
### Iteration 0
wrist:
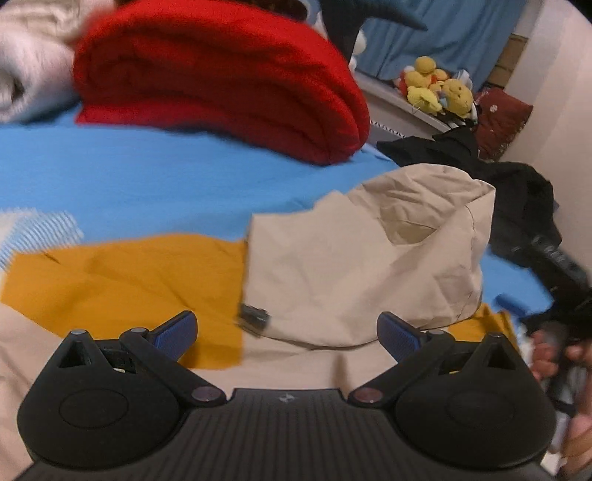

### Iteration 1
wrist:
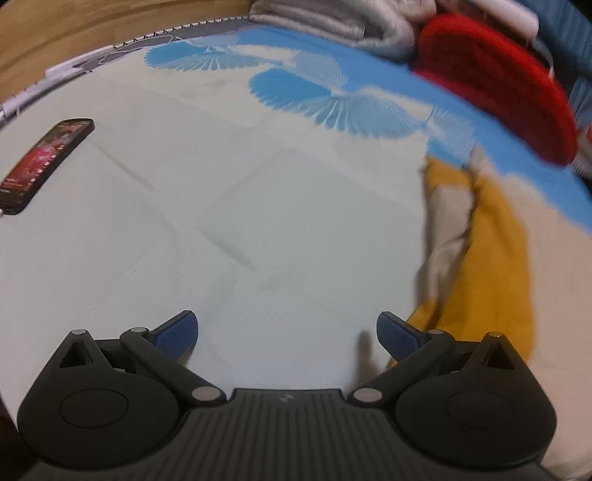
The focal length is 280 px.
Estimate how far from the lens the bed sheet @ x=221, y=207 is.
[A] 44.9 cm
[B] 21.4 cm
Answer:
B
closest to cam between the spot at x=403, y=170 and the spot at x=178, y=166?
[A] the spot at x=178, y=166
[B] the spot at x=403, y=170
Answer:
A
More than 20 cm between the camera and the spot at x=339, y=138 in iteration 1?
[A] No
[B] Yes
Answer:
B
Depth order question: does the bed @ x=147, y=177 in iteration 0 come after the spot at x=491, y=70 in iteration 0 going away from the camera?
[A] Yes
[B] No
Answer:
B
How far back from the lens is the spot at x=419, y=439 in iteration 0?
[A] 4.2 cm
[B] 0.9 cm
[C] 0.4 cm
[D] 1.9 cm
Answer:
A
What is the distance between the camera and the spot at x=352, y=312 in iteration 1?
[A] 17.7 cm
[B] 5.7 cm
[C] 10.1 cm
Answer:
A
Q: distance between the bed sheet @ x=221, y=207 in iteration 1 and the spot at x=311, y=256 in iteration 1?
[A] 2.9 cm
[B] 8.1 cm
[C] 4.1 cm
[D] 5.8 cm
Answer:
B
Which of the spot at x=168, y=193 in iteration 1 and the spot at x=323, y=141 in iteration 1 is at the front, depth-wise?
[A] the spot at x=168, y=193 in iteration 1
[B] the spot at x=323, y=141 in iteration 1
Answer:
A
